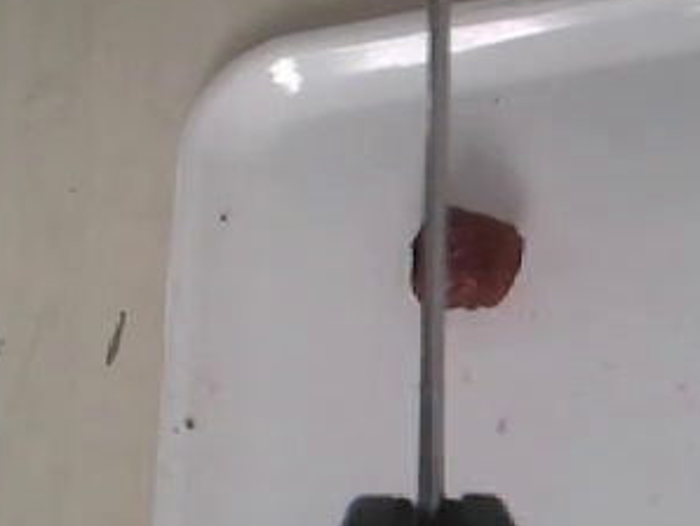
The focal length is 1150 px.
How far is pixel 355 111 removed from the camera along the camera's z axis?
0.954ft

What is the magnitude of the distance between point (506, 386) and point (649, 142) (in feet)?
0.218

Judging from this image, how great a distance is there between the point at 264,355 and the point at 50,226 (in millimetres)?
75

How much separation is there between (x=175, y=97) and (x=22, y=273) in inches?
2.38

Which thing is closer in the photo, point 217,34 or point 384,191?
point 384,191

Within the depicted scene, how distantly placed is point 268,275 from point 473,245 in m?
0.056

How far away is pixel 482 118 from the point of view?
0.280 meters

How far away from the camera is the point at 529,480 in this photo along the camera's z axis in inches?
9.47

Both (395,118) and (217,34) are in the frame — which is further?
(217,34)

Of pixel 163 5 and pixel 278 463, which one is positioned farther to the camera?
pixel 163 5

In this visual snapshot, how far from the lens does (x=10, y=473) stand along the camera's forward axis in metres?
0.279

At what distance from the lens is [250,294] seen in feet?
0.912

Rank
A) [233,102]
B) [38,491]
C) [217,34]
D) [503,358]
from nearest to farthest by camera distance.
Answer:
1. [503,358]
2. [38,491]
3. [233,102]
4. [217,34]

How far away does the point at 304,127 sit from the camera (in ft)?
0.963

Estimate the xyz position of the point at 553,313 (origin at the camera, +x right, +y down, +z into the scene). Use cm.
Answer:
(4.5, 1.1, 25.4)

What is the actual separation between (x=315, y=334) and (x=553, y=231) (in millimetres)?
60

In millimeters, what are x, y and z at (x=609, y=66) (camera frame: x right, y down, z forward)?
(62, -47, 275)

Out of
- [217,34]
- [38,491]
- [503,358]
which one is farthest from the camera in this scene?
[217,34]

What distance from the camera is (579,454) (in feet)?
0.786

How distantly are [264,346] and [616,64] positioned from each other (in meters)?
0.107

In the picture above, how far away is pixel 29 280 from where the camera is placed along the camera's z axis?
30.1 centimetres

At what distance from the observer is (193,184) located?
0.292 m

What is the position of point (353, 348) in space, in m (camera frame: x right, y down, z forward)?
(0.001, 0.020, 0.265)
